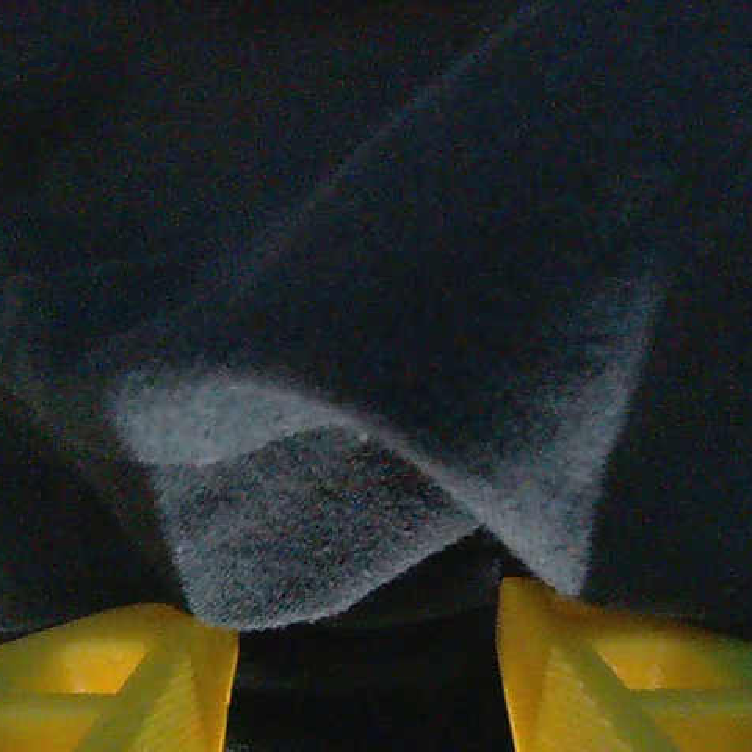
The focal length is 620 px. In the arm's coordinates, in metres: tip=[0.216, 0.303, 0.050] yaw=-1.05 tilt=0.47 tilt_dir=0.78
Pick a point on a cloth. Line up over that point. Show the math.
Cloth: pixel (401, 210)
Going straight down, the gripper lands at: (365, 610)
Offset right in the image ≈ 0.008 m
Offset up in the image ≈ 0.056 m
Image right, in the arm's axes = (cos(yaw), sin(yaw)) = (cos(-1.05), sin(-1.05)) = (0.498, -0.867)
Image up, in the arm's axes = (-sin(yaw), cos(yaw)) = (0.867, 0.498)
Move = offset right × image right + offset up × image up = 0.008 × (0.498, -0.867) + 0.056 × (0.867, 0.498) = (0.053, 0.021) m
Target = tip + move = (0.216, 0.303) + (0.053, 0.021) = (0.269, 0.324) m
Length of the move = √(0.053² + 0.021²) = 0.057 m
Lined up before the move (within 0.02 m)? 0.057 ≥ 0.02, so no
